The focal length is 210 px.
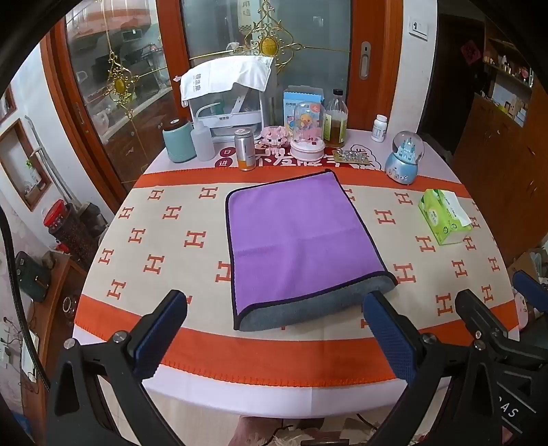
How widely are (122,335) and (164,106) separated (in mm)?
1058

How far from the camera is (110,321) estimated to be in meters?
0.315

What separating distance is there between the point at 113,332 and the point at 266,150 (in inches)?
24.92

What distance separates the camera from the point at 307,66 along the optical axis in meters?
0.601

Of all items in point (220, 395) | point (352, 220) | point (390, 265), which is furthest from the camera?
point (352, 220)

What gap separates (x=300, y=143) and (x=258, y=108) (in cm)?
19.3

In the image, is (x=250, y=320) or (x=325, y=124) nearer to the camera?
(x=250, y=320)

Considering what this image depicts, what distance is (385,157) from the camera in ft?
2.031

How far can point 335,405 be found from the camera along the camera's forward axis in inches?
9.13

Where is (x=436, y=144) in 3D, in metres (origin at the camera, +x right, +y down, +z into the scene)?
(2.442, -1.312, 2.240)

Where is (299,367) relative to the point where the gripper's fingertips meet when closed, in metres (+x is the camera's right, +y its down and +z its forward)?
(0.041, 0.173, 0.146)

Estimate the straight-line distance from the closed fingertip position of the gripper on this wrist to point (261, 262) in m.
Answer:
0.263

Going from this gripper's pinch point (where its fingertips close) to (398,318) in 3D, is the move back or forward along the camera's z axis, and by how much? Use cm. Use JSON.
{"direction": "back", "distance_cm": 5.1}

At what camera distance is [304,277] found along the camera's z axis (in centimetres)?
36.9

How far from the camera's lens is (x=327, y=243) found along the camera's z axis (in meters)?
0.410

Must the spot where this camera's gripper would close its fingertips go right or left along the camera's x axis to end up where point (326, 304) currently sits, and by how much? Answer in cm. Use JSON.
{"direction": "right", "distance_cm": 8.8}

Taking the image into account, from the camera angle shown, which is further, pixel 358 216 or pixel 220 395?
pixel 358 216

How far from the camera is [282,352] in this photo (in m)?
0.294

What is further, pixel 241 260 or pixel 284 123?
pixel 284 123

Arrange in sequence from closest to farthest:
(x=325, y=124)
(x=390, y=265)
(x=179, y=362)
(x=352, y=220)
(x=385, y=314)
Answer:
(x=385, y=314)
(x=179, y=362)
(x=390, y=265)
(x=352, y=220)
(x=325, y=124)

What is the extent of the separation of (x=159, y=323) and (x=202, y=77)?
2.277 feet

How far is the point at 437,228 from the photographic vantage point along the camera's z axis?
39.1cm

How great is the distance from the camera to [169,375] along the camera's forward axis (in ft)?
0.865

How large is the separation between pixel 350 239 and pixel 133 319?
18.52 inches

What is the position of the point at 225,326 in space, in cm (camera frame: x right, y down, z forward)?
(-7.9, 15.7, 32.3)

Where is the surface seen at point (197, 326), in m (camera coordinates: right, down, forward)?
(-0.130, 0.162, 0.322)

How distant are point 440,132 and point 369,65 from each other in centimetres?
286.6
